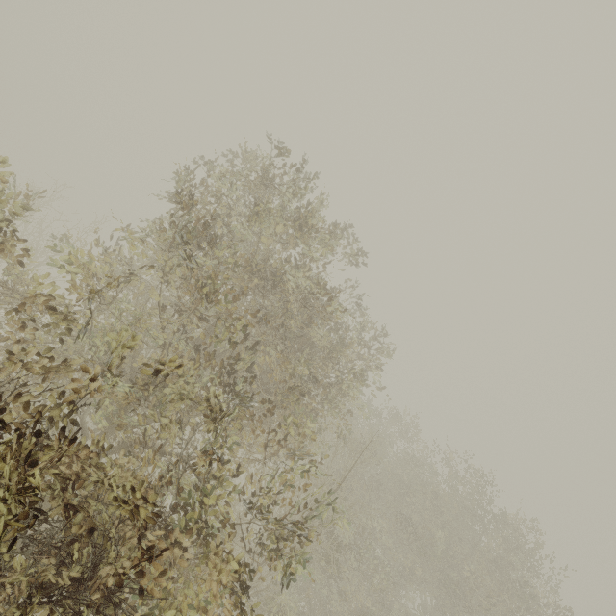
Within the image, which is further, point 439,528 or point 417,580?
point 439,528

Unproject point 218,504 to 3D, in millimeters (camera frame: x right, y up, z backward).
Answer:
(-1461, -3230, -5055)

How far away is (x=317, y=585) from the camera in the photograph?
12000mm

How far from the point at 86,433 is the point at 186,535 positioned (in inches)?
216

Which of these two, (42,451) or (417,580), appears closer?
(42,451)

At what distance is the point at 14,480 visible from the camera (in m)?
2.18

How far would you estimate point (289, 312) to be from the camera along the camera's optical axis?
21.6 feet

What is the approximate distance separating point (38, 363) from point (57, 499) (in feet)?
4.26

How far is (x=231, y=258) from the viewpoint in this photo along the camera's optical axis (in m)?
5.19

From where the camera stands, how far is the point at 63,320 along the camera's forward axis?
3504mm

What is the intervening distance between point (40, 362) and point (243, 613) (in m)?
4.00

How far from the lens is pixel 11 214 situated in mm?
3561

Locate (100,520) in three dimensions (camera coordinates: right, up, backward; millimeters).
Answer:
(-2474, -2531, -3674)

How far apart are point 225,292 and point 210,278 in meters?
0.33

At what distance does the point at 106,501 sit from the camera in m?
3.96

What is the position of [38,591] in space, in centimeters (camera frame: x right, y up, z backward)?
(-237, -249, -271)

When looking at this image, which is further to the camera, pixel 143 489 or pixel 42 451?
pixel 143 489

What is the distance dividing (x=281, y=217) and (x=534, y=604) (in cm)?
1759

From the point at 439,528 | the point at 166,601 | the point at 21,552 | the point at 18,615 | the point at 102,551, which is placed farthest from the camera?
the point at 439,528

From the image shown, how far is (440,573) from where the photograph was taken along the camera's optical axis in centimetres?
1280

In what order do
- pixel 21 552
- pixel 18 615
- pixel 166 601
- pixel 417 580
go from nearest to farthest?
pixel 21 552 → pixel 18 615 → pixel 166 601 → pixel 417 580

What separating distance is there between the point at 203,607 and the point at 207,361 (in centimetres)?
312

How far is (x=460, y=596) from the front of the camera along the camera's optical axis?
11008 millimetres
